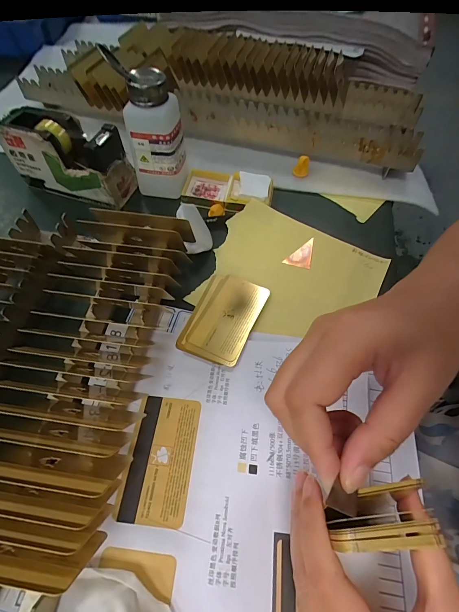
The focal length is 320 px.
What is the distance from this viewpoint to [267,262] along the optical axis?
1.137 feet

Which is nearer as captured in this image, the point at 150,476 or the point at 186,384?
the point at 150,476

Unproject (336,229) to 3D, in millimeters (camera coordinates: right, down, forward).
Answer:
(128, -91, 386)

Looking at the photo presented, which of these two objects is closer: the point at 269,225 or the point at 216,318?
the point at 216,318

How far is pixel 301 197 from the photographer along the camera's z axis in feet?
1.341

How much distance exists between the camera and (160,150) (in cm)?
34.4

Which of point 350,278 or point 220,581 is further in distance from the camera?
point 350,278

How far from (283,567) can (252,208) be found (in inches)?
12.90

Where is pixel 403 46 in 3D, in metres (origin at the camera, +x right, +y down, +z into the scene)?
(0.266, -0.397, 0.493)

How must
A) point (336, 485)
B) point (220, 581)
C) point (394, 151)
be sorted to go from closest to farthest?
point (336, 485)
point (220, 581)
point (394, 151)

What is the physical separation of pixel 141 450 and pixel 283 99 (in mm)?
469

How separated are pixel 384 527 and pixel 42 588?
15.7cm

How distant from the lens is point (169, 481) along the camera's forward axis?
23.3 centimetres

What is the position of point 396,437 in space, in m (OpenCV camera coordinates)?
(0.075, 0.060, 0.146)

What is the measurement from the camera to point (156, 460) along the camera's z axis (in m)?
0.240

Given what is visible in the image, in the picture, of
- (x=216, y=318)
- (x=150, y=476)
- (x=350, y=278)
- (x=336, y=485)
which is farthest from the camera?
(x=350, y=278)

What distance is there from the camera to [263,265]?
0.344 metres

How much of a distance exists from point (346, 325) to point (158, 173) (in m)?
0.300

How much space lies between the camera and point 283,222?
36.8cm

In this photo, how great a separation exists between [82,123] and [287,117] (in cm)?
30.9

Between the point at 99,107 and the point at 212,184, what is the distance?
0.191m

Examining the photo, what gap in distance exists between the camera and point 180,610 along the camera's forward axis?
0.643 feet

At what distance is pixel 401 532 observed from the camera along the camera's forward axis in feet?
0.489
